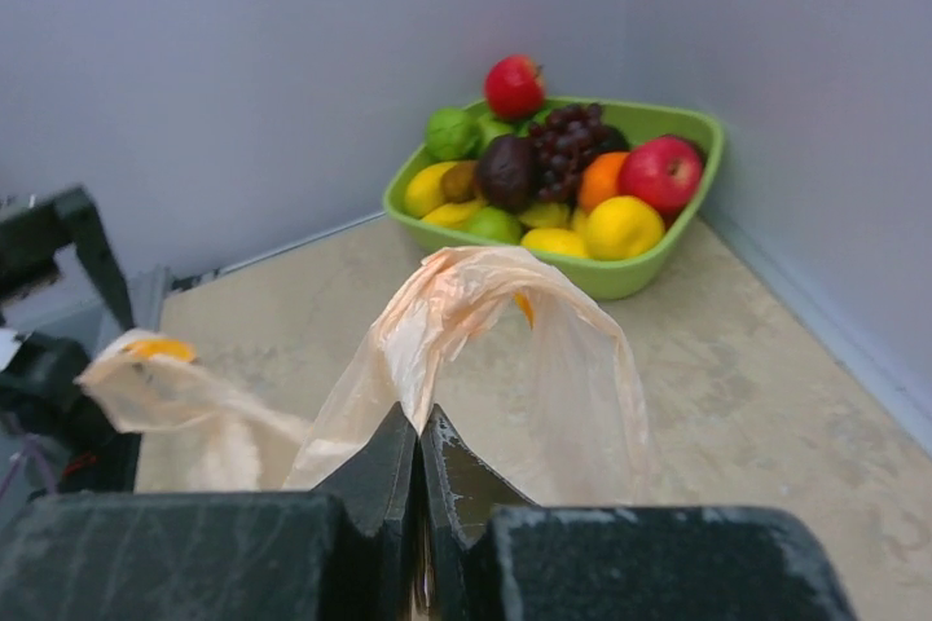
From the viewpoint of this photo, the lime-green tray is 55.5 cm away.
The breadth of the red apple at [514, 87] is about 7.4 cm.
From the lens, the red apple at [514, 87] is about 69.8 cm away.
